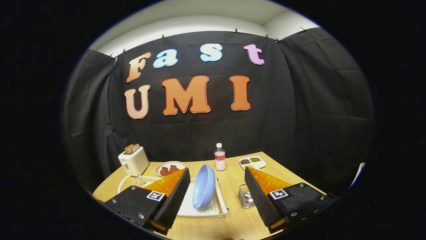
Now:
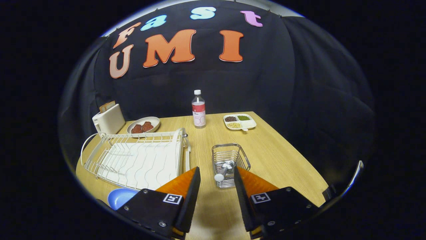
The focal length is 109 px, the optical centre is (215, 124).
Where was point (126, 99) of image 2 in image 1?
[147, 141]
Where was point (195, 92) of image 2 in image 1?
[217, 145]
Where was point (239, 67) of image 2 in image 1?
[248, 114]
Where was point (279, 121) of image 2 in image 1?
[285, 155]
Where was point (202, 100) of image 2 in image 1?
[222, 151]
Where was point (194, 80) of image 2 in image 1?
[211, 130]
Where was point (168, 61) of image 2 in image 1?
[187, 111]
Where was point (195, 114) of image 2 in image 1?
[218, 162]
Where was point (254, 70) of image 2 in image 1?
[260, 115]
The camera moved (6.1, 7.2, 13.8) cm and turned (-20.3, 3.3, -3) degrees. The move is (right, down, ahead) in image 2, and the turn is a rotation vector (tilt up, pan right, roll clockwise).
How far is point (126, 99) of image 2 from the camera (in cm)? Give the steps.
In image 1: (147, 141)
Lens distortion: too large to triangulate
Depth by eye ≈ 58.6 cm
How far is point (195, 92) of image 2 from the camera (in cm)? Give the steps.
In image 1: (217, 145)
Lens distortion: too large to triangulate
Depth by eye ≈ 43.3 cm
